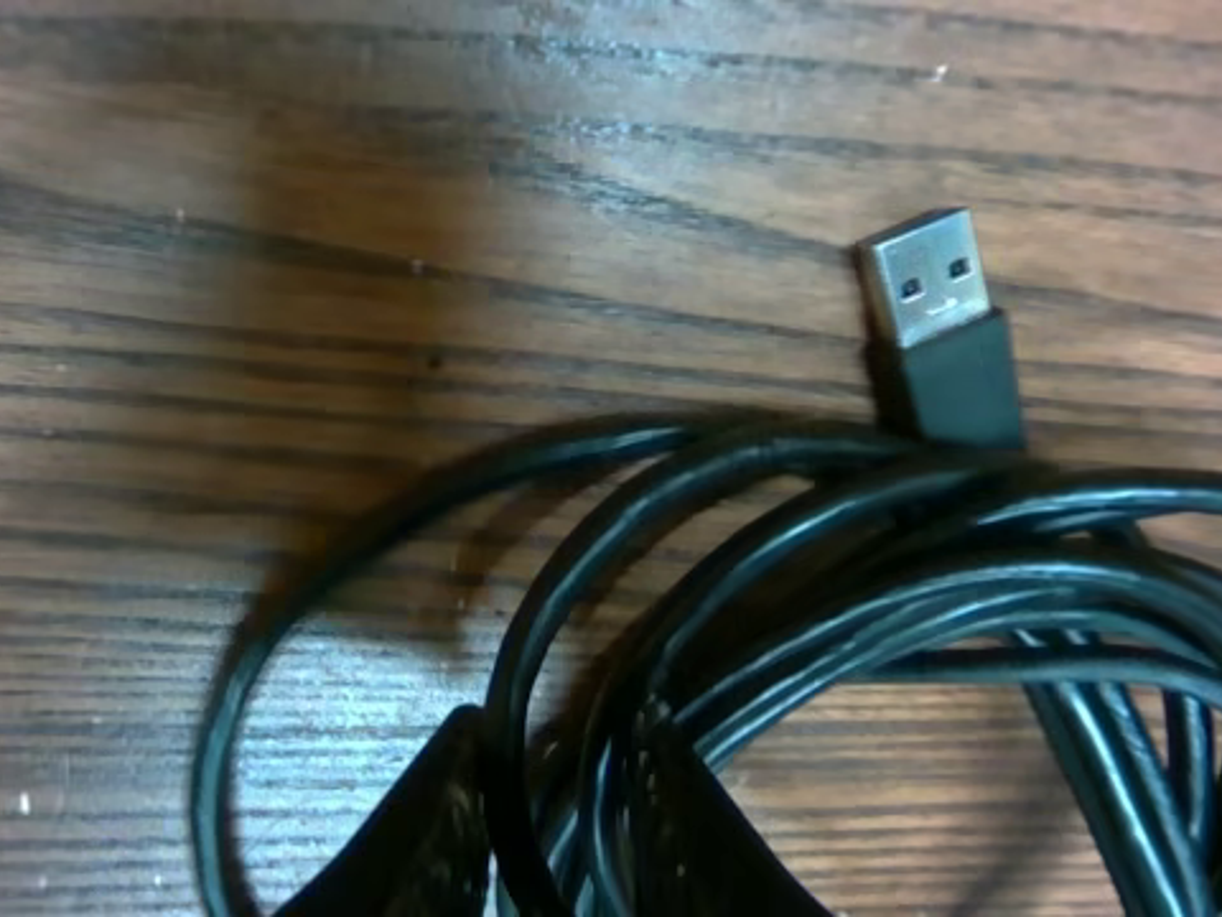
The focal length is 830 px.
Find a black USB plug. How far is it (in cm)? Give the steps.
Position in the image: (940, 340)
Endpoints: (918, 216), (952, 443)
Apparent size = sqrt((952 - 918)**2 + (443 - 216)**2) = 230 px
Actual size ~ 2.9 cm
Depth = focal length * actual size / apparent size = 830 * 2.9 / 230 = 10.5 cm
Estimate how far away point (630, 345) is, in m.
0.097
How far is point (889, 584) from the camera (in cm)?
9.9
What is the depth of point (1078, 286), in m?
0.105
